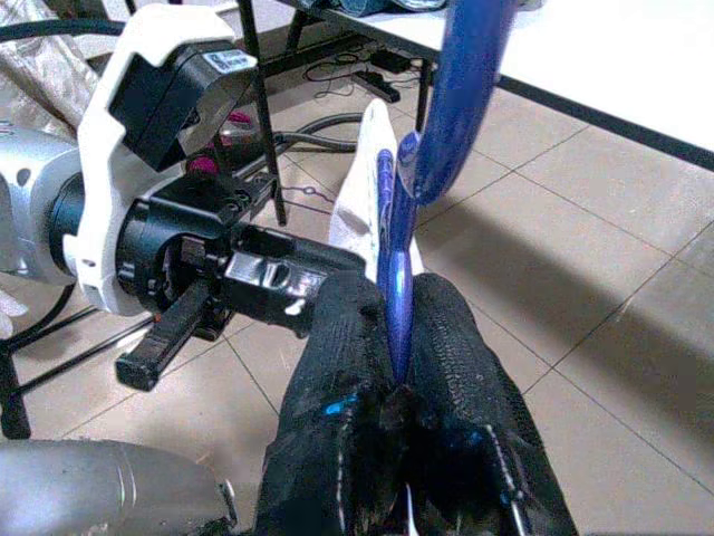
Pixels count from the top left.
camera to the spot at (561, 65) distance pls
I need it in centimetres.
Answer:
That's 50.4 cm.
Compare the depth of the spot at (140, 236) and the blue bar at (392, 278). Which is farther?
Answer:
The spot at (140, 236) is the more distant one.
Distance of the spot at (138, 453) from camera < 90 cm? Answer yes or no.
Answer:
yes
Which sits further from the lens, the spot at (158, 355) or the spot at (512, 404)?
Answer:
The spot at (158, 355) is further away.
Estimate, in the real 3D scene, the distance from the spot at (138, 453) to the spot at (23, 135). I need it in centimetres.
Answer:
I get 40.8 cm.
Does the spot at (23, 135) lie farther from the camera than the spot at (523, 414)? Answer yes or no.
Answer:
yes
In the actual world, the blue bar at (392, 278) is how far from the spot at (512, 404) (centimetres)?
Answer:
Close to 2.7 cm.
